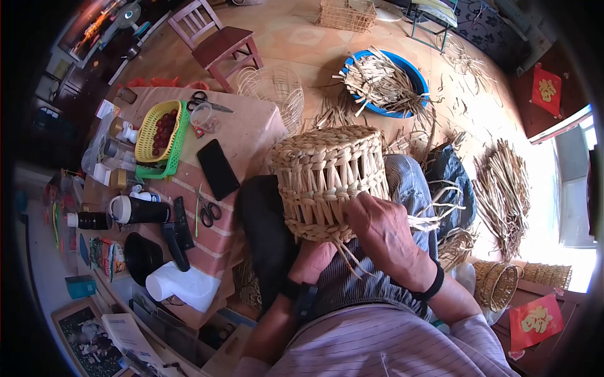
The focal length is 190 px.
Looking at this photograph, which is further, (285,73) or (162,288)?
(285,73)

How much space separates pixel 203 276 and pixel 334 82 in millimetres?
1063

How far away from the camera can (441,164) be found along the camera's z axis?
74.0cm

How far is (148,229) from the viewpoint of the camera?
0.468m

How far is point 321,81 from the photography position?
0.936 metres

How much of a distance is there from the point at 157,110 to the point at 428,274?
2.651ft

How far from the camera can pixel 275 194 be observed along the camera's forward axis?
1.327 ft

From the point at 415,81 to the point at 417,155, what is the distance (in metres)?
0.430

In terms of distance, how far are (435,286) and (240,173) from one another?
1.576 feet

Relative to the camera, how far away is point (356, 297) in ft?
1.111

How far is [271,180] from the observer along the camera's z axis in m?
0.404

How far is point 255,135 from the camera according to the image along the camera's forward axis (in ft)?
1.547

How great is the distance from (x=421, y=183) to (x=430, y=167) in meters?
0.540

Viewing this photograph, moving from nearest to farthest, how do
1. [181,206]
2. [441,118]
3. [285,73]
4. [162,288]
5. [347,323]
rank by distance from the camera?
[347,323] → [162,288] → [181,206] → [285,73] → [441,118]

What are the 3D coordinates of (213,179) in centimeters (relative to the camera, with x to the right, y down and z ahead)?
(-24.2, -3.5, 46.0)

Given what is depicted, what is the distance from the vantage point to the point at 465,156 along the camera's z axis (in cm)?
82.1

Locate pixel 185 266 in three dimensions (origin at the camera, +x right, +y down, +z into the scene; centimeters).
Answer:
(-33.0, 20.1, 42.2)

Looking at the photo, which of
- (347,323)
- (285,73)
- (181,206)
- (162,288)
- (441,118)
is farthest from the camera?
(441,118)

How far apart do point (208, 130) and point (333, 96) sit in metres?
0.700

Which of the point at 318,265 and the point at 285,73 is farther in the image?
the point at 285,73

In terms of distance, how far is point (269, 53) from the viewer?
41.39 inches

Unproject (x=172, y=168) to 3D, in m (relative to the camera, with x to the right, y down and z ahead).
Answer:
(-0.380, -0.071, 0.448)

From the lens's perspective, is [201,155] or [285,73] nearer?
[201,155]
